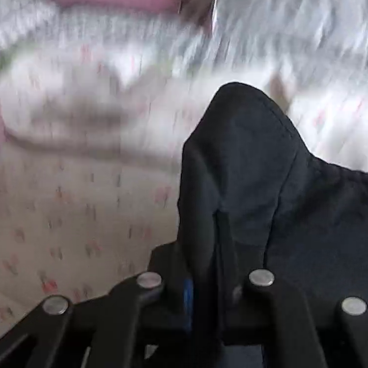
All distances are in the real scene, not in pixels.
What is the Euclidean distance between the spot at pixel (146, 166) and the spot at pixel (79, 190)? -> 6.5 centimetres
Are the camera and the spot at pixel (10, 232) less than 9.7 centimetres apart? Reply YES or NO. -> NO
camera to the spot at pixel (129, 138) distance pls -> 27.9 centimetres
